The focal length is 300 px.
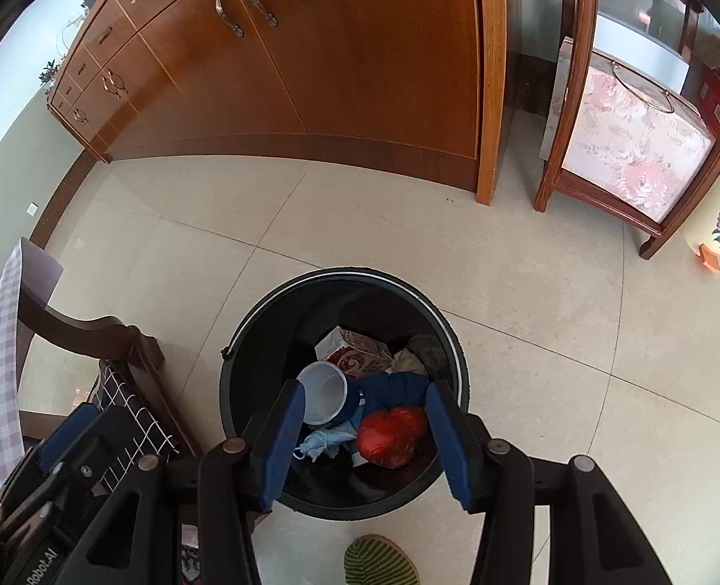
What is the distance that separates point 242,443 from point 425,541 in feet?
1.58

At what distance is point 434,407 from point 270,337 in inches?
10.60

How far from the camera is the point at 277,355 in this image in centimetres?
36.2

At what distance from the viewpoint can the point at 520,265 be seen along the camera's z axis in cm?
50.9

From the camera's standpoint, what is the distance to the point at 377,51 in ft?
1.19

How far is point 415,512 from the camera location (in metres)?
0.39

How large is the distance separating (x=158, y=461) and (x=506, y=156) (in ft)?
2.58

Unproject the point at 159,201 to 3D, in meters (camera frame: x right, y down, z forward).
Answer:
(-0.746, -0.350, 0.911)

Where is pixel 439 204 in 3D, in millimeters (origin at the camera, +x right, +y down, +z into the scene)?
(165, -184, 599)

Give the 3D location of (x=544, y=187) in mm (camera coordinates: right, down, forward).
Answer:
(350, -205, 476)

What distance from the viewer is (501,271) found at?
513 mm

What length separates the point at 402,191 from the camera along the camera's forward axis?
25.02 inches

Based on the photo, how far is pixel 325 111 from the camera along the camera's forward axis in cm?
54.6

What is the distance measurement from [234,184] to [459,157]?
0.63m

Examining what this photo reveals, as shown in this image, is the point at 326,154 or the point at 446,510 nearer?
the point at 446,510

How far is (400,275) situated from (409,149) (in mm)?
260

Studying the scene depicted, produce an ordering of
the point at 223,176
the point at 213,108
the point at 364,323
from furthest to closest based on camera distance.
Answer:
the point at 223,176, the point at 213,108, the point at 364,323

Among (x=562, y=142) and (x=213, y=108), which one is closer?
(x=562, y=142)

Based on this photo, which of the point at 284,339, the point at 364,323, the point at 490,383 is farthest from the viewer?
the point at 490,383

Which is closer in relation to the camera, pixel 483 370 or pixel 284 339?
pixel 284 339

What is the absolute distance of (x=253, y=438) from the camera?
0.08 metres

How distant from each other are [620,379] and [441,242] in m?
0.44

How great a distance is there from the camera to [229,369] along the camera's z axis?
0.29m
